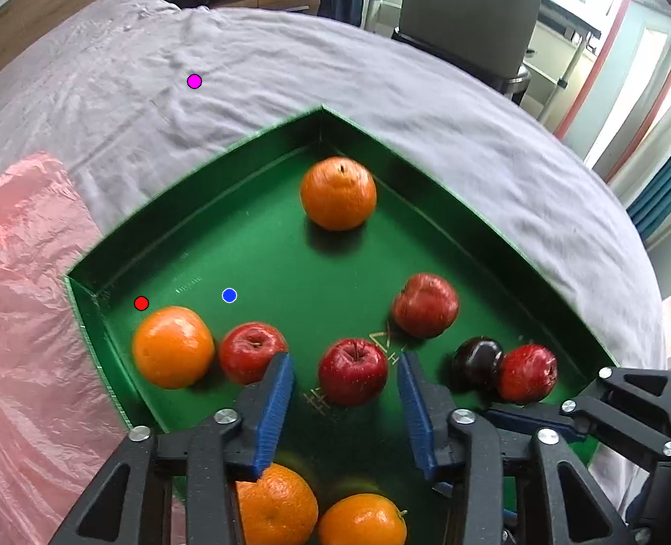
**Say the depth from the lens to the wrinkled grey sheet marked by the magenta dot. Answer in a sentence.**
It's 10.7 in away.

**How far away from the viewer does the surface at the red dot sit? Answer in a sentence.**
Its depth is about 6.1 in.

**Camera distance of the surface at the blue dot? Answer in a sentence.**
It's roughly 6.4 in from the lens.

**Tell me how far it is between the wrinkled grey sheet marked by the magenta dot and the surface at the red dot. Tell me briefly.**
Roughly 10.9 in in a straight line.

